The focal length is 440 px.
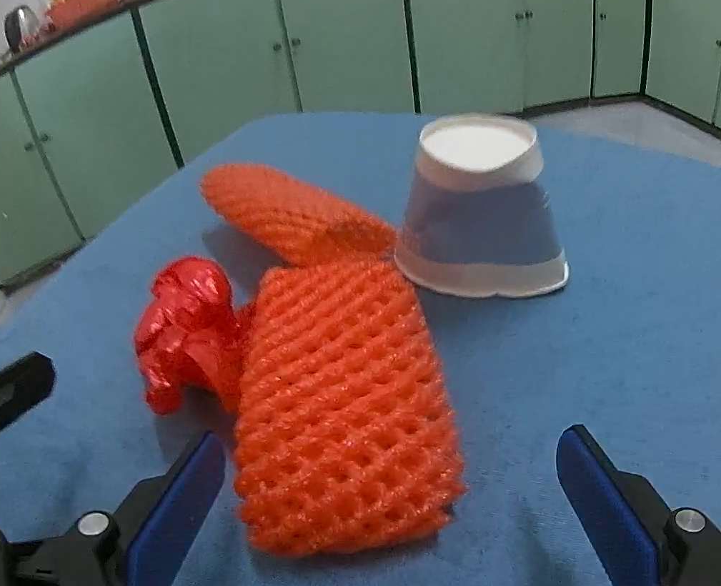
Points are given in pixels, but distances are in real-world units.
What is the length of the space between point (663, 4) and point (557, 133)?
2.10 meters

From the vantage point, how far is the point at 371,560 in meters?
0.12

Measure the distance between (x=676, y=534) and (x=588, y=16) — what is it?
2.11 m

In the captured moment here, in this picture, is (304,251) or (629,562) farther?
(304,251)

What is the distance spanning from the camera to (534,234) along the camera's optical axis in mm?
171

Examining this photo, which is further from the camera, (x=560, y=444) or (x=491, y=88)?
(x=491, y=88)

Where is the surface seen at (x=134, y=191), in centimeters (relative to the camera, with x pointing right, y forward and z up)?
(-77.0, 133.0, 34.8)

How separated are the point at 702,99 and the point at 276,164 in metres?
2.17

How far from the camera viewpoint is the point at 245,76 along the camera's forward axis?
1.26 metres

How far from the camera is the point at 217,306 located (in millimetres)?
178

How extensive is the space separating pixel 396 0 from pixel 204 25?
63.4 centimetres

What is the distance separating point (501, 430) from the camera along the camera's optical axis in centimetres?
14.6

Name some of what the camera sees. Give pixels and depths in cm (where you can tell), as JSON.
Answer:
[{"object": "crumpled red plastic bag", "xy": [186, 335], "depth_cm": 16.0}, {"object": "rolled orange foam net", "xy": [283, 214]}, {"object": "upturned blue-and-white paper cup", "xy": [479, 214], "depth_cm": 16.6}, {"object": "flat orange foam net", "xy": [344, 406]}]

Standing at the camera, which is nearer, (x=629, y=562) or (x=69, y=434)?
(x=629, y=562)

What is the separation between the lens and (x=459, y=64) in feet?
4.77

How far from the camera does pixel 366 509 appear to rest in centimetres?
10.6

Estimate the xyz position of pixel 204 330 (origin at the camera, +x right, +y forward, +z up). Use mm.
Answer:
(-62, 168, -15)

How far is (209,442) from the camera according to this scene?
0.11 meters
